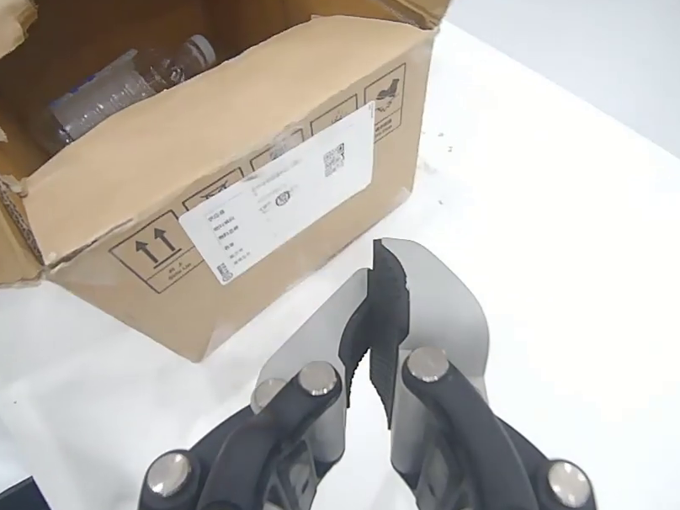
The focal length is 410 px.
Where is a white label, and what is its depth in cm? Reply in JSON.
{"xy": [286, 195], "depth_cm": 24.1}
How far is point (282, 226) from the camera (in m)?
0.26
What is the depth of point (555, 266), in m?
0.34
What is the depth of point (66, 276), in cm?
17.4
